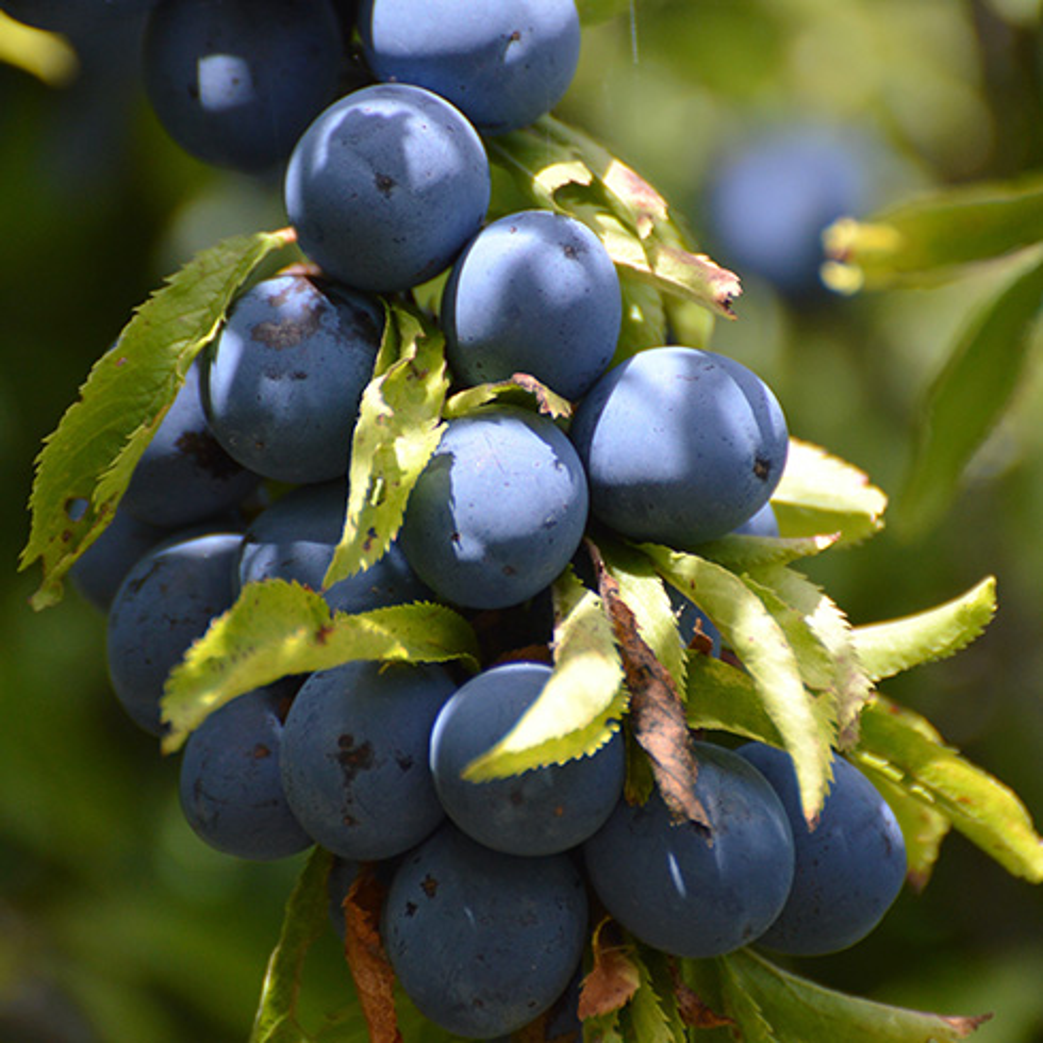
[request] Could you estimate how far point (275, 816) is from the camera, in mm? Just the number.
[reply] 146
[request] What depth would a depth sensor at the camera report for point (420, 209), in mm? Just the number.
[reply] 141
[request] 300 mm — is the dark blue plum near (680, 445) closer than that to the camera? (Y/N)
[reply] Y
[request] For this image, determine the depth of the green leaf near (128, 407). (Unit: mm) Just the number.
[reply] 144
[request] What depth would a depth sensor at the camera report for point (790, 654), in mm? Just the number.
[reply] 134
